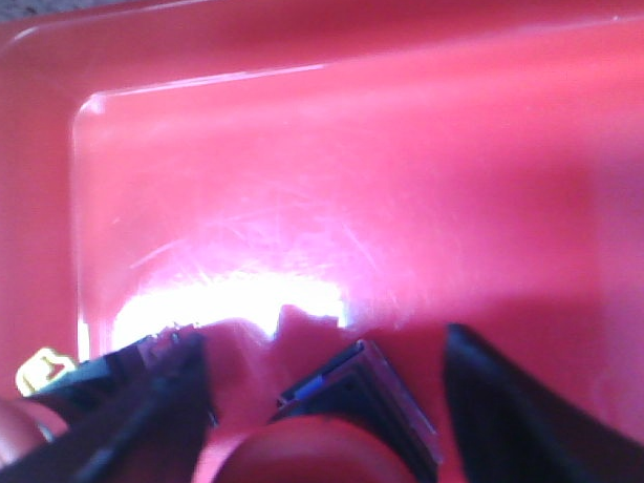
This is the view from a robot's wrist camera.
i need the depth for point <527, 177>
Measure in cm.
15.1 cm
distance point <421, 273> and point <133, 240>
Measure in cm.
9.3 cm
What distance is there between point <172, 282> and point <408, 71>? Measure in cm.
10.0 cm
